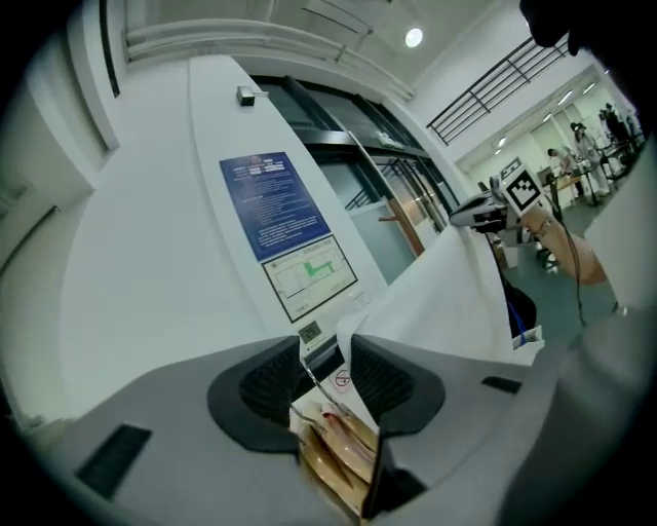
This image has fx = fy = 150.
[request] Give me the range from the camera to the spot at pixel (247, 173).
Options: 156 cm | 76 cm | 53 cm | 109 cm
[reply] 53 cm
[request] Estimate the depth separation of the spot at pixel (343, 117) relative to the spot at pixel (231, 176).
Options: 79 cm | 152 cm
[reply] 152 cm
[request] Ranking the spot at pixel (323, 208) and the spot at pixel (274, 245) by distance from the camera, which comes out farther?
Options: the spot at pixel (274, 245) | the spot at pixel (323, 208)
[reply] the spot at pixel (323, 208)
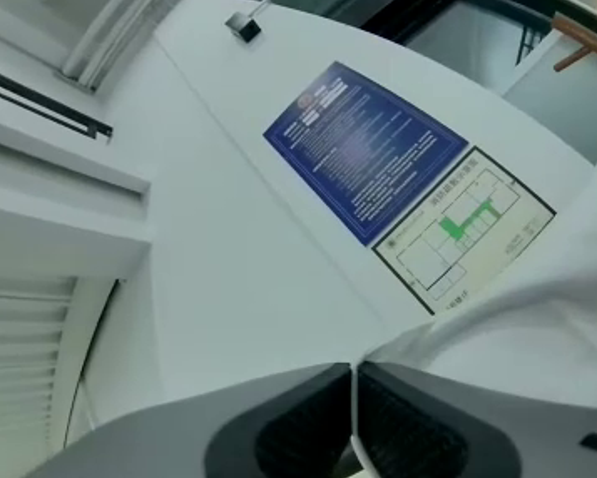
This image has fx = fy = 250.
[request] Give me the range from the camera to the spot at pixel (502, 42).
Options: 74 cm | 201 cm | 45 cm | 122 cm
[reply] 74 cm
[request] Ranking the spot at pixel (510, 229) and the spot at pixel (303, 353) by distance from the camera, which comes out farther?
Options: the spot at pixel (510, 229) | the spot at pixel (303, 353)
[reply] the spot at pixel (303, 353)
